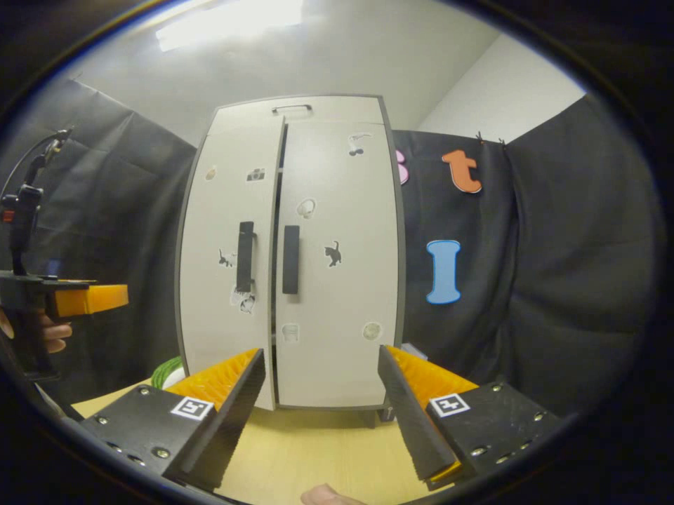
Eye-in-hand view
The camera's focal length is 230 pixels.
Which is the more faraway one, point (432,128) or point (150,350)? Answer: Point (432,128).
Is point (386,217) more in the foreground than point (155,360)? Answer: Yes.
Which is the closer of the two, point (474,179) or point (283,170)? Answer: Point (283,170).
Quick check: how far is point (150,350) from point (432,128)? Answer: 3.025 m.
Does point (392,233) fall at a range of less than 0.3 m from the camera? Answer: No.
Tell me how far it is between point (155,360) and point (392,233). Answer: 1.418 m.
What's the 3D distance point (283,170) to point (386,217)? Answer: 0.271 m.
